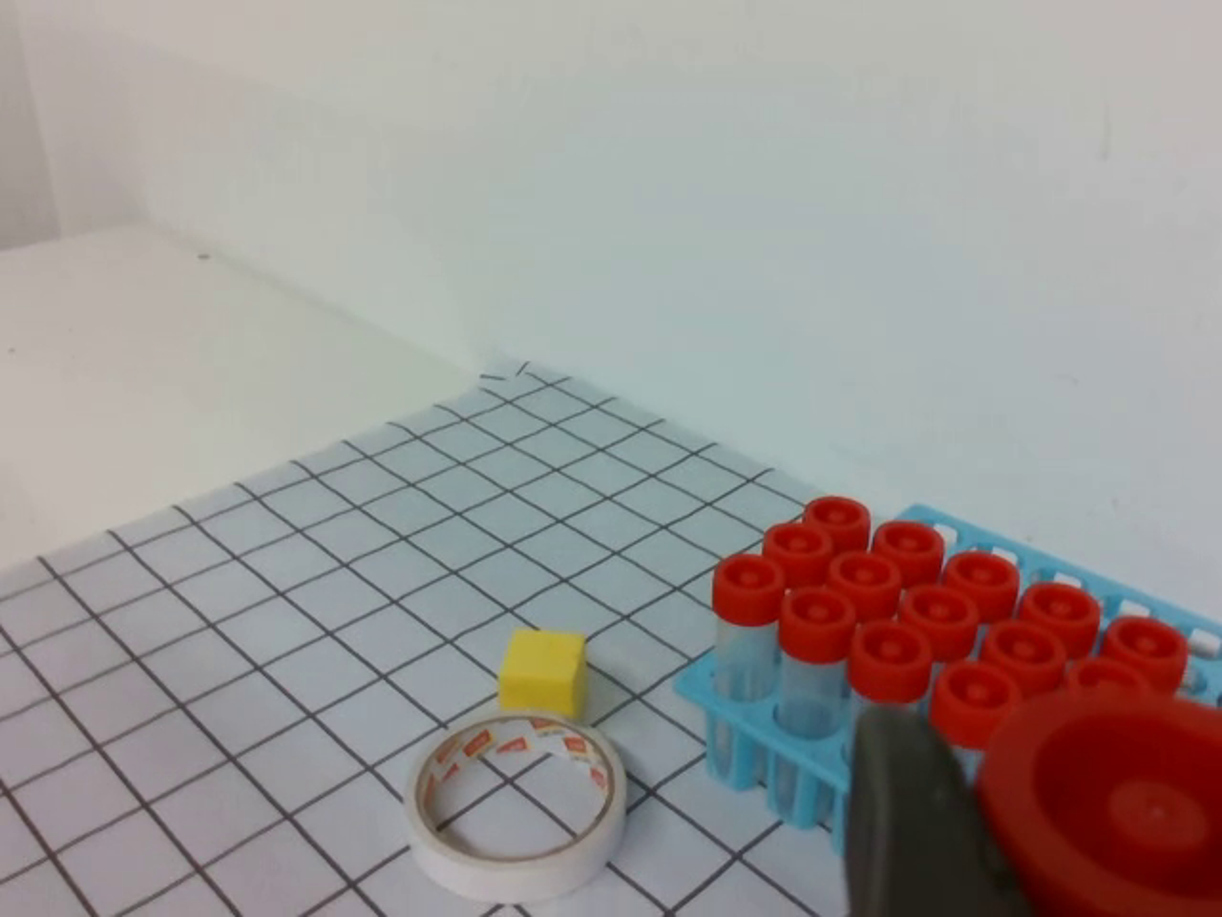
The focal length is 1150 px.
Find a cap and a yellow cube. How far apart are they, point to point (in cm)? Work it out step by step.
Cap: at (816, 616), depth ≈ 42.6 cm
Yellow cube: at (545, 663), depth ≈ 49.9 cm
Difference across the image ≈ 10.7 cm
Depth difference = 49.9 - 42.6 = 7.3 cm
Total distance = √(difference across the image² + depth difference²) = √(10.7² + 7.3²) = 13.0 cm
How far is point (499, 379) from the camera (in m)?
0.809
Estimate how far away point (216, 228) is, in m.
1.062
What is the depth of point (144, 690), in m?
0.537
